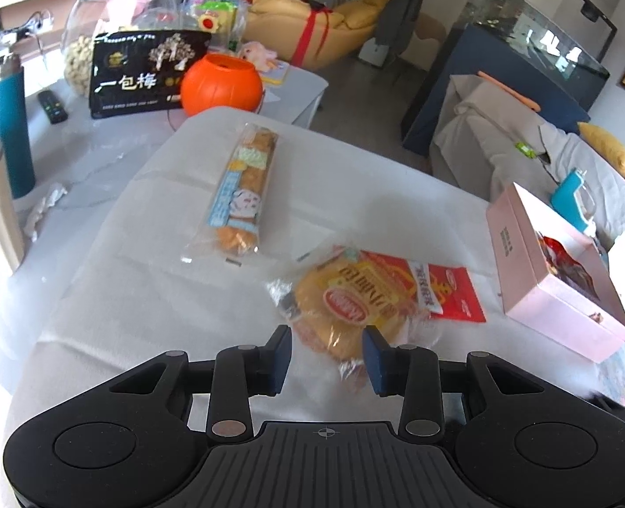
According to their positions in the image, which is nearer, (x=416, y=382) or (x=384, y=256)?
(x=416, y=382)

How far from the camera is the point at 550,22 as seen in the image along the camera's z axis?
46.72 inches

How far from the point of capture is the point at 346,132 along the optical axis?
1779mm

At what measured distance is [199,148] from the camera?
311 millimetres

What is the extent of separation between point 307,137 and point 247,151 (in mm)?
143

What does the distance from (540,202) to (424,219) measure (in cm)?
20.5

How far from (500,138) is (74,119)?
1.553 meters

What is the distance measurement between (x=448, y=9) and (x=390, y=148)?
350.2cm

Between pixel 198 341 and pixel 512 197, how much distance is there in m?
0.403

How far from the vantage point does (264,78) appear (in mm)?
829

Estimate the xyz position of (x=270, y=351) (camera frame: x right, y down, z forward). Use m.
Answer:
(-0.014, 0.032, 0.104)

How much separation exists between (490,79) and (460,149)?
542mm

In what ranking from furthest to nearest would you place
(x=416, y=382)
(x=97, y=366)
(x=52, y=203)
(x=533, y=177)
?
(x=533, y=177) > (x=52, y=203) > (x=97, y=366) > (x=416, y=382)

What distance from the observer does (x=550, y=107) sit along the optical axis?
4.616 feet

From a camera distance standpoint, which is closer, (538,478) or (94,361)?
(538,478)

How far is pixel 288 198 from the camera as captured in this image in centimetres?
29.8

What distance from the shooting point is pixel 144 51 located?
458 millimetres

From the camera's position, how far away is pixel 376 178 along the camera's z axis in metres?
0.385

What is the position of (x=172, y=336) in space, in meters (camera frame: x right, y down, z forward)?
(-0.082, 0.048, 0.176)

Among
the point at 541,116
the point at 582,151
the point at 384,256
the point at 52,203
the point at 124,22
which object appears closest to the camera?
the point at 384,256

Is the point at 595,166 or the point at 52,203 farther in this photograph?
the point at 595,166

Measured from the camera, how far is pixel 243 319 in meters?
0.201

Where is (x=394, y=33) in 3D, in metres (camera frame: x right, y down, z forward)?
(0.429, -1.195, 1.450)
